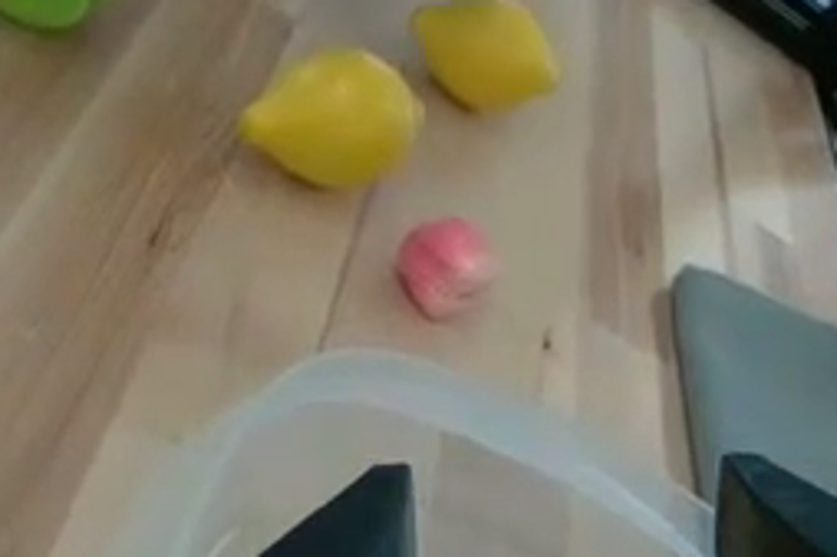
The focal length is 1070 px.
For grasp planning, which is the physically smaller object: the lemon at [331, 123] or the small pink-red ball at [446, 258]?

small pink-red ball

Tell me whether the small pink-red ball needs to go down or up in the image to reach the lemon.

up

